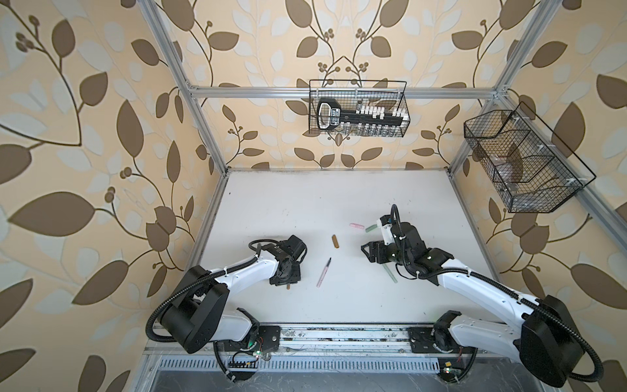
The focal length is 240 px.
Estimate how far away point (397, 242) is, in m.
0.65
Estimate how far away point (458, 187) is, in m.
1.21
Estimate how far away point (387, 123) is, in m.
0.87
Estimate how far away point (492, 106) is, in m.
0.95
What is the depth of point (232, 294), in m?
0.49
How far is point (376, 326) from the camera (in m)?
0.78
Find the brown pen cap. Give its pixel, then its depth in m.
(336, 243), 0.957 m
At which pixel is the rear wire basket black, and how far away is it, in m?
(338, 107), 0.830 m
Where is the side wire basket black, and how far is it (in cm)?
(504, 142), 87.0 cm
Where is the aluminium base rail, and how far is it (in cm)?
(303, 348), 73.8 cm
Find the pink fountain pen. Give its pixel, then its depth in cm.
(323, 274), 88.3 cm
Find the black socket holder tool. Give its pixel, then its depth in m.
(362, 120), 0.855 m
